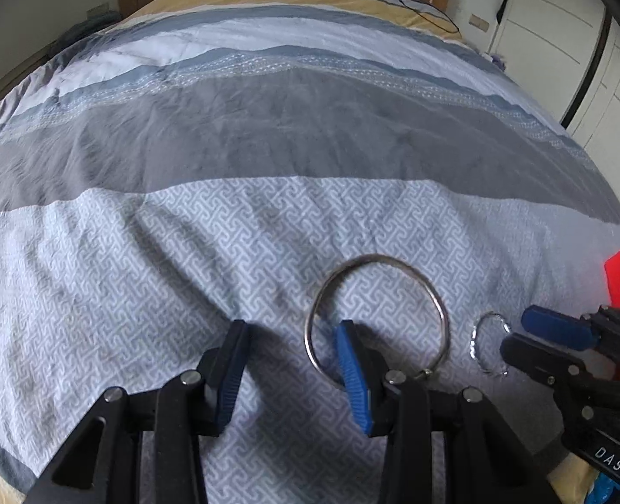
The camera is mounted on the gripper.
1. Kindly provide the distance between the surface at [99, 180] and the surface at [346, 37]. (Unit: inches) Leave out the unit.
18.1
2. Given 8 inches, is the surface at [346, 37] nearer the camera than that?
no
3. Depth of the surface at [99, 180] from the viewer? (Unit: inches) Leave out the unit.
5.3
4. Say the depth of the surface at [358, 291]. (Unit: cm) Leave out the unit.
11.8
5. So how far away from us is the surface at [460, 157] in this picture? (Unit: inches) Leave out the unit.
7.3
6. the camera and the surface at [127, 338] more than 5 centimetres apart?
yes
